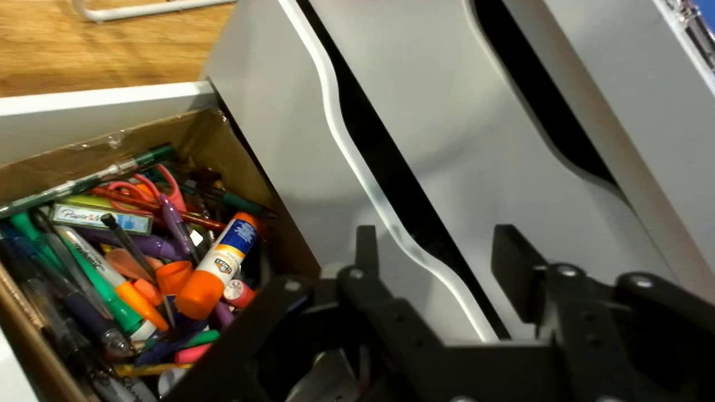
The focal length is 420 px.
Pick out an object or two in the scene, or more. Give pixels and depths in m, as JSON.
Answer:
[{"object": "orange-capped glue stick", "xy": [218, 266], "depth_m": 0.319}, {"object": "cardboard box", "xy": [198, 131], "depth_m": 0.381}, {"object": "dark green pen", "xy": [85, 182], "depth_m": 0.316}]

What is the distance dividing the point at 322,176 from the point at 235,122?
0.392 feet

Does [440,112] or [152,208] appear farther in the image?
[152,208]

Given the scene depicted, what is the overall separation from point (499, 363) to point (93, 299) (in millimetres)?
296

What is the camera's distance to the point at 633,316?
0.371ft

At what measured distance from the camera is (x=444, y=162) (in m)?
0.267

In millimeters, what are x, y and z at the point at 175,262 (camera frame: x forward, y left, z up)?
(340, 148, -51)

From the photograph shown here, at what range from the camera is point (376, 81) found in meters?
0.279

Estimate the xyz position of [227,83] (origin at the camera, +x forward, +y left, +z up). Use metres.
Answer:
(0.332, 0.103, 0.093)

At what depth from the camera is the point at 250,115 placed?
32.6 centimetres

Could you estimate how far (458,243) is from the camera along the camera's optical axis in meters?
0.279

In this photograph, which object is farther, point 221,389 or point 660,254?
point 660,254

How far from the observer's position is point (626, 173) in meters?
0.200

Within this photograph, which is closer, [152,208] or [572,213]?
[572,213]

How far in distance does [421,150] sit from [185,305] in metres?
0.201

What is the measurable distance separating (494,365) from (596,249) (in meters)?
0.167

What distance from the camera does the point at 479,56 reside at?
0.232 meters

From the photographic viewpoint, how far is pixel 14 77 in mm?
708
